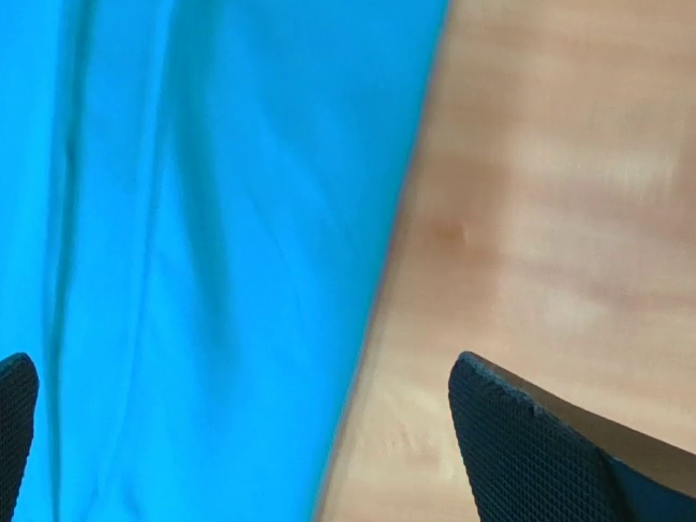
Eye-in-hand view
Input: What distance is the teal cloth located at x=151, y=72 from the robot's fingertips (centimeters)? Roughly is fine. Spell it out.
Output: fifteen centimetres
